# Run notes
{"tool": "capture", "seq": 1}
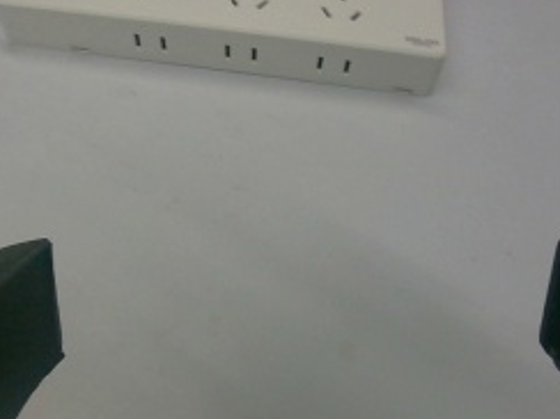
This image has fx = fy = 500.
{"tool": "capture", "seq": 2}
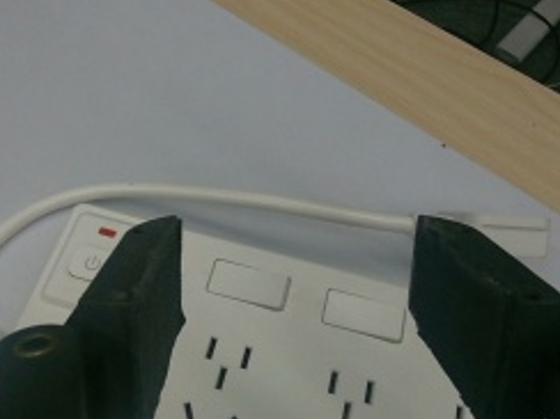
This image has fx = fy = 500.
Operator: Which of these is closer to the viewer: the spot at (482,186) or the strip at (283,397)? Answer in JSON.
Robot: {"answer": "strip at (283,397)"}
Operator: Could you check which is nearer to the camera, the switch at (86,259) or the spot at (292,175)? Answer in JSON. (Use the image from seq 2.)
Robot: {"answer": "switch at (86,259)"}
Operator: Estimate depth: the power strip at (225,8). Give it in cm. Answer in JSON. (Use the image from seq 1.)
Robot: {"answer_cm": 23.6}
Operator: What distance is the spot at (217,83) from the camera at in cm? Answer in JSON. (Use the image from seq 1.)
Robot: {"answer_cm": 24.2}
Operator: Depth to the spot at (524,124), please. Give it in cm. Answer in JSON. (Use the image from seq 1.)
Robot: {"answer_cm": 24.1}
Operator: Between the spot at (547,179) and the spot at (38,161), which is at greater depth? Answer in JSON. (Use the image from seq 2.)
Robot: {"answer": "spot at (547,179)"}
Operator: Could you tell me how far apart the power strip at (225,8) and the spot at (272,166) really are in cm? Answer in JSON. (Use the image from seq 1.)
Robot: {"answer_cm": 8.2}
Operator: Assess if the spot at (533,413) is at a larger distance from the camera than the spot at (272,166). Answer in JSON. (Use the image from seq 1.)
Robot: {"answer": false}
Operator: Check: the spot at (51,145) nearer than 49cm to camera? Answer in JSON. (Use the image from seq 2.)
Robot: {"answer": true}
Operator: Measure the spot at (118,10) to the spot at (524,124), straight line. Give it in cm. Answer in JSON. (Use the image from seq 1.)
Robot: {"answer_cm": 19.7}
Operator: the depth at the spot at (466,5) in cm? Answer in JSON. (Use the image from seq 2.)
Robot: {"answer_cm": 135.5}
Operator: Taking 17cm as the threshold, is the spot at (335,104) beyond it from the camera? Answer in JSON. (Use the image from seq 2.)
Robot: {"answer": true}
